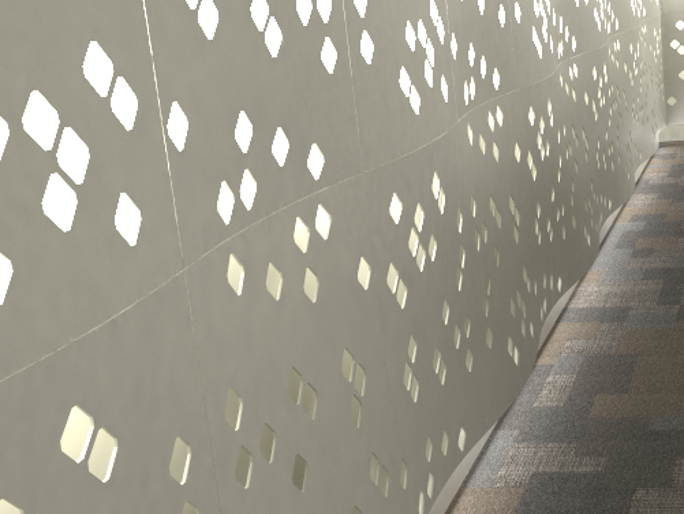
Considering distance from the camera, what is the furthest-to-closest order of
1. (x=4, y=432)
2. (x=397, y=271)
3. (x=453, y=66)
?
(x=453, y=66)
(x=397, y=271)
(x=4, y=432)

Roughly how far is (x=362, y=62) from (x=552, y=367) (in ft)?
5.17

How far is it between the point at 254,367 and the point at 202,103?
32 cm

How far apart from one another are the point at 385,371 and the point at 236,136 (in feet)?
1.68

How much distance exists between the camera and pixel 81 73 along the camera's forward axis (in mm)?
1118

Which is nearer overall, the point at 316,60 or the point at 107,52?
the point at 107,52

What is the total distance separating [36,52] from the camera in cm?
106

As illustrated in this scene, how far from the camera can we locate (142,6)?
1238mm

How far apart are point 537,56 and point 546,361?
82 centimetres

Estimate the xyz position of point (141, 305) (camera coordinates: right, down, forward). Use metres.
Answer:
(-0.19, 0.05, 1.18)

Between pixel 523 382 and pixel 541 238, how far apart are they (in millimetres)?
542

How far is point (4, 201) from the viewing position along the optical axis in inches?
39.1

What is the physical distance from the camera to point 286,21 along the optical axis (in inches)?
63.0

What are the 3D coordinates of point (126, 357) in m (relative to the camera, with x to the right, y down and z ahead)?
(-0.20, 0.09, 1.15)

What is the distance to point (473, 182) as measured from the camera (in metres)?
2.51

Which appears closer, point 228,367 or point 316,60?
point 228,367

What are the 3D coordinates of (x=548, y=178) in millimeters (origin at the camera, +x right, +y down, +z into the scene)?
(561, -214, 3259)

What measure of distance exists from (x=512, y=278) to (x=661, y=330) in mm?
833

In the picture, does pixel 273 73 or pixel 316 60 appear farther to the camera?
pixel 316 60

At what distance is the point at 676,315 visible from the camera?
3534 mm

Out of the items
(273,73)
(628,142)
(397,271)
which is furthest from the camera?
(628,142)

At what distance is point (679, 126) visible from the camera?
6.99 m

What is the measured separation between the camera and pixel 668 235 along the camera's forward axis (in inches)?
180
